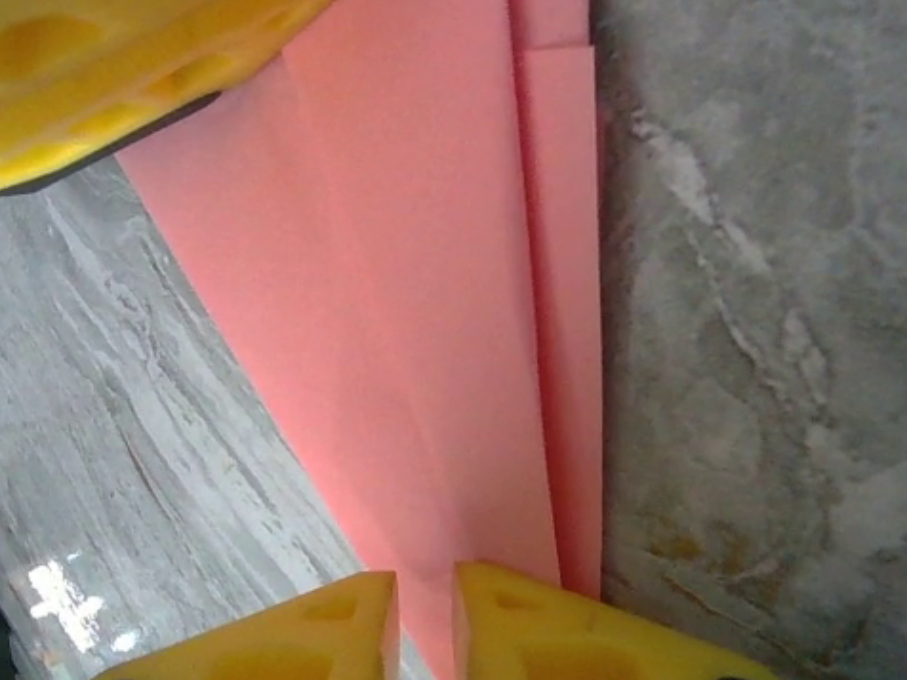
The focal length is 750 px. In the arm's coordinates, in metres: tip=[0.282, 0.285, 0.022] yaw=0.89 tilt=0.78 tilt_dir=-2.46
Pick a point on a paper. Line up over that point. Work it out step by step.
Paper: at (418, 301)
Spot straight below the gripper: (457, 582)
Gap right in the picture ≈ -0.002 m
Gap up in the picture ≈ 0.038 m
Picture right, in the arm's axes = (cos(yaw), sin(yaw)) = (cos(0.89), sin(0.89)) = (0.629, 0.777)
Picture up, in the arm's axes = (-sin(yaw), cos(yaw)) = (-0.777, 0.629)
Move = gap right × picture right + gap up × picture up = -0.002 × (0.629, 0.777) + 0.038 × (-0.777, 0.629) = (-0.031, 0.022) m
Target = tip + move = (0.282, 0.285) + (-0.031, 0.022) = (0.251, 0.307) m
Length of the move = √((-0.031)² + 0.022²) = 0.038 m
Lined up to begin with (within 0.02 m)? 0.038 ≥ 0.02, so no
